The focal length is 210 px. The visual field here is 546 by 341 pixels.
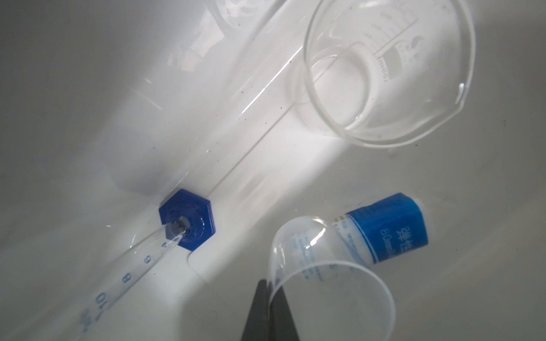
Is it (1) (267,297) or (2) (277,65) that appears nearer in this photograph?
(1) (267,297)

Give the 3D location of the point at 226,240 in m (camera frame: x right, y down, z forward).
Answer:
(-0.035, 0.049, 0.161)

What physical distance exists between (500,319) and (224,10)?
0.936ft

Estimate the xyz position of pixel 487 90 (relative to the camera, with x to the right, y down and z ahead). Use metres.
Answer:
(0.135, -0.047, 0.137)

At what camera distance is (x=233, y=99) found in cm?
14.5

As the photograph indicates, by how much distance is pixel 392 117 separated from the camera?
5.62 inches

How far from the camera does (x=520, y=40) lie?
0.130 metres

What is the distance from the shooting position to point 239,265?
0.537 ft

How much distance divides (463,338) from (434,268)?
0.062 metres

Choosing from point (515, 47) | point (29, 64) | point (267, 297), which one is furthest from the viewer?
point (29, 64)

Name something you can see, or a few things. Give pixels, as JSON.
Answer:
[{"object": "small translucent plastic beaker", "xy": [332, 286]}]

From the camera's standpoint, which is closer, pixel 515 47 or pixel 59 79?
pixel 515 47

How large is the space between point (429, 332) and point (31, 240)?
32.4 cm

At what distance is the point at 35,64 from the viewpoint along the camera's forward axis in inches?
5.95

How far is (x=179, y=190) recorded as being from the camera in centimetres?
15.6

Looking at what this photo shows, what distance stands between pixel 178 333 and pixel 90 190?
0.420 ft

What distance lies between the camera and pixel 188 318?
0.172 metres

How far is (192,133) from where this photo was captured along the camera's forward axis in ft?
0.494
